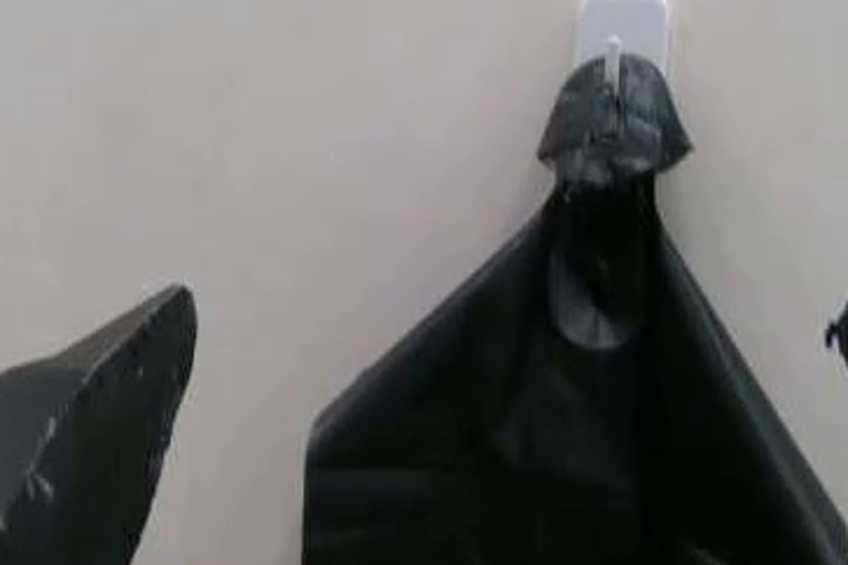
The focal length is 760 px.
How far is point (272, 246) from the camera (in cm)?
48.5
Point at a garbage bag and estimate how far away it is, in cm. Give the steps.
Location: (573, 538)
Opposite edges: (316, 426), (785, 433)
Apparent size = sqrt((785 - 316)^2 + (433 - 426)^2) = 469 px
Real size ≈ 23.0 cm
Depth = focal length * real size / apparent size = 760 * 23.0 / 469 = 37.3 cm
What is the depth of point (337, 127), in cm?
47.1
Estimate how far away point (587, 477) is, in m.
0.405
